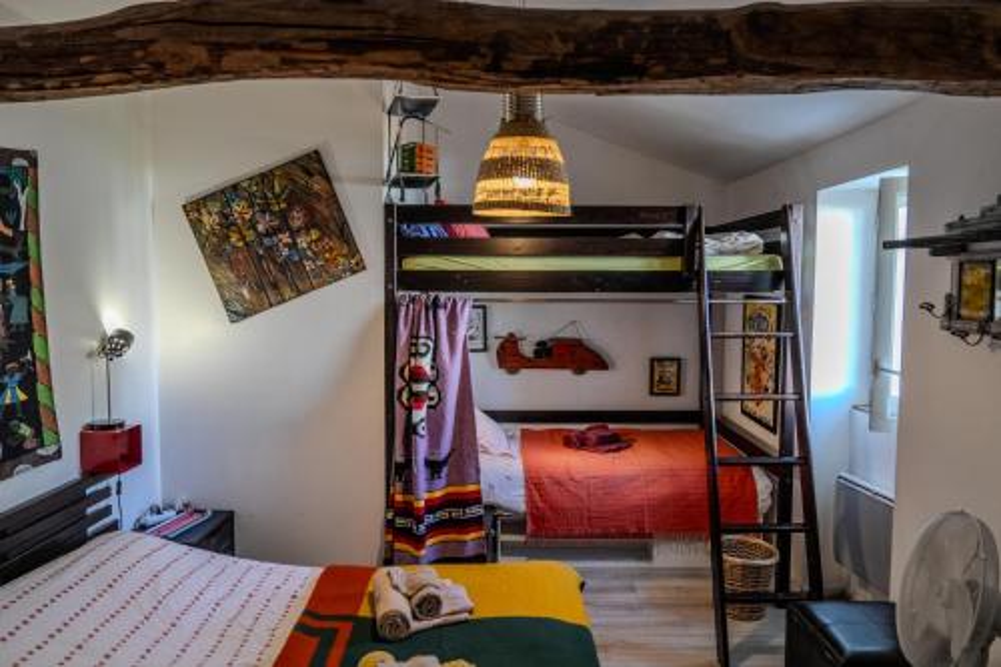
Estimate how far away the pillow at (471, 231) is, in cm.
328.1
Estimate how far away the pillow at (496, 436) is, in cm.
412.1
